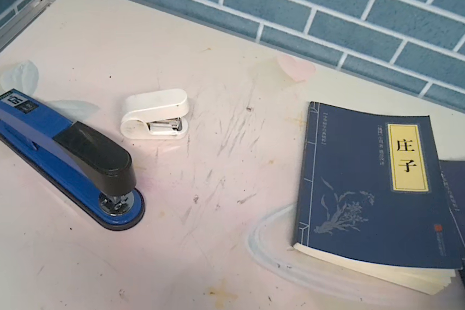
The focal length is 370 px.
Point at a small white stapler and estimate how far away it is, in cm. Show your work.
Pixel: (152, 119)
Edges: (123, 114), (186, 114)
Span in the image = 186 - 123 = 63 px
True span ~ 5.7 cm
Depth = focal length * true span / span in the image = 370 * 5.7 / 63 = 33.5 cm
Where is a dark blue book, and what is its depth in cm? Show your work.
Pixel: (374, 217)
Edges: (299, 188), (448, 207)
Span in the image = sqrt((448 - 299)**2 + (207 - 188)**2) = 150 px
True span ~ 13.1 cm
Depth = focal length * true span / span in the image = 370 * 13.1 / 150 = 32.3 cm
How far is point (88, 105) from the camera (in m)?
0.368
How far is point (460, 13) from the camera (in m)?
0.437
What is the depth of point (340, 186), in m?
0.350
